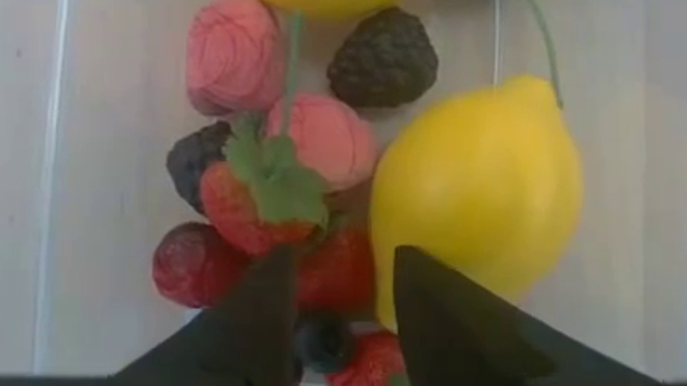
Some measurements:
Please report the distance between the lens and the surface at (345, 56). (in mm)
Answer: roughly 125 mm
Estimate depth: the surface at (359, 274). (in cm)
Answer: roughly 11.9 cm
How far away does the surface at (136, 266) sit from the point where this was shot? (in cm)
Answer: roughly 15.0 cm
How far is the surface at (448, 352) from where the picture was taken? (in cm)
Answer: roughly 8.1 cm
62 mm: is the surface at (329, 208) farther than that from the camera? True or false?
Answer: true
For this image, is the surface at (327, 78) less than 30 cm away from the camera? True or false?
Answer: true
